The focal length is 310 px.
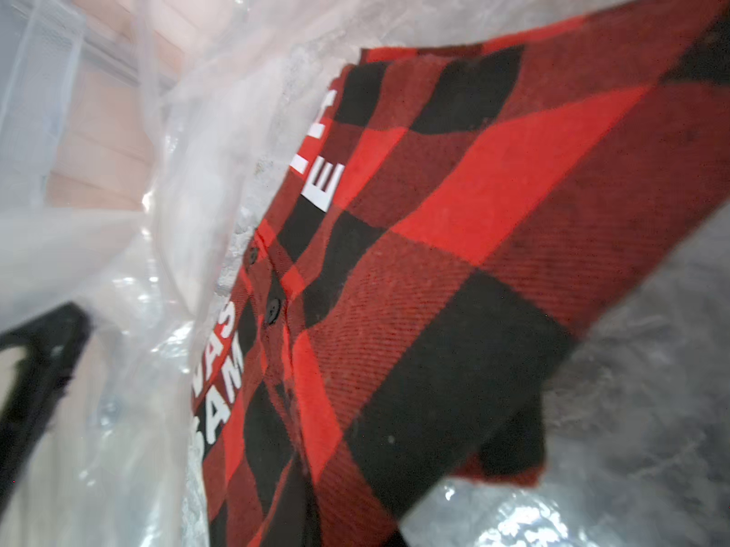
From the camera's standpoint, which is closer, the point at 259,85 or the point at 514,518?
the point at 514,518

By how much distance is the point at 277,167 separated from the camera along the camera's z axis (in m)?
0.26

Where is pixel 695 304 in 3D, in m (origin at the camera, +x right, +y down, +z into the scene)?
(0.095, 0.008, 0.101)

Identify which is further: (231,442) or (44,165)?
(44,165)

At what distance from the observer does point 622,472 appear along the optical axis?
0.10 metres

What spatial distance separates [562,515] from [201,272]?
32.8 centimetres

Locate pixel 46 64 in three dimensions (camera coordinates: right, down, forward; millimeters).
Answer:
(-443, -272, 374)

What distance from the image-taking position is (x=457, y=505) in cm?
12.7

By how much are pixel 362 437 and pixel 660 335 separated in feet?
0.31

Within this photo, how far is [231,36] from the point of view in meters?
0.39

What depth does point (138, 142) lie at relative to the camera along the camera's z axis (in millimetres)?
512

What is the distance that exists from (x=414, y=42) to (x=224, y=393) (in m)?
0.24

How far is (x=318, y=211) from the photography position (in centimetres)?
17.0

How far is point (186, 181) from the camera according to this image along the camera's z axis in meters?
0.40

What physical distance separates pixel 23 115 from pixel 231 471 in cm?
52.8

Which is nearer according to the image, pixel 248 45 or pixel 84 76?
pixel 248 45

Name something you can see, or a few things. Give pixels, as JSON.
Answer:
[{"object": "shirt", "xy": [456, 212]}]

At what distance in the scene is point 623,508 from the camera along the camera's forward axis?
0.10 m
